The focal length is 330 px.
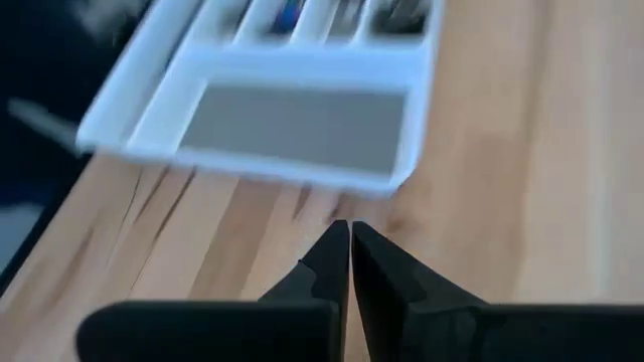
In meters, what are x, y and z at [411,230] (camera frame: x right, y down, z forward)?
(0.064, 0.036, 0.238)

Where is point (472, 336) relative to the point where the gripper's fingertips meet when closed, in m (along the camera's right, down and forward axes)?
(0.007, 0.000, -0.070)

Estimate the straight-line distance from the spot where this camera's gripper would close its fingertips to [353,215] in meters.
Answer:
0.144

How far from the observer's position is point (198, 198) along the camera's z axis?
0.291m

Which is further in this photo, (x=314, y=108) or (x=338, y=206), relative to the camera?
(x=314, y=108)

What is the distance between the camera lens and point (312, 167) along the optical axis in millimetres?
277

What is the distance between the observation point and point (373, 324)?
0.079m

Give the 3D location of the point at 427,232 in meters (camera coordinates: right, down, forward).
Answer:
(0.075, 0.037, 0.235)

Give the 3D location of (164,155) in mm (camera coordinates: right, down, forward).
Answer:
(-153, -25, 316)

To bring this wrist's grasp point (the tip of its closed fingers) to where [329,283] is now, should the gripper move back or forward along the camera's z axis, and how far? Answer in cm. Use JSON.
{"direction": "back", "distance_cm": 4.4}

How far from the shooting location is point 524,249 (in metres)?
0.215

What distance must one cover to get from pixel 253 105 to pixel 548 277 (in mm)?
277

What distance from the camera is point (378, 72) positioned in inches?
11.66

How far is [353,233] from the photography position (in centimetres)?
9.5

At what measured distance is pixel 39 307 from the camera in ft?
0.914

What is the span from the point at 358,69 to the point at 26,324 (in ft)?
1.179

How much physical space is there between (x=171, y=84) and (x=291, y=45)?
0.128m

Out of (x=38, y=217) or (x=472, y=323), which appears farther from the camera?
(x=38, y=217)

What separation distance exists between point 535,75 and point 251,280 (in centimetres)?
28.5

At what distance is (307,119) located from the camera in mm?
302

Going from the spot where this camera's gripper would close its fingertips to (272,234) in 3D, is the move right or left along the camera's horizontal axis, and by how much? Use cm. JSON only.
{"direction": "left", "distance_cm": 5.0}

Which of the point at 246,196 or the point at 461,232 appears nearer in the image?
the point at 461,232

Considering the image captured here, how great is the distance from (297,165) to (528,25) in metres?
0.248

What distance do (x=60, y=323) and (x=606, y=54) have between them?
0.500m

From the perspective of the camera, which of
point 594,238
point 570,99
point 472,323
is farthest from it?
point 570,99

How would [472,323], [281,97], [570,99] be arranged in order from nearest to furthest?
[472,323] → [570,99] → [281,97]

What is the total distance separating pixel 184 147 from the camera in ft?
1.048
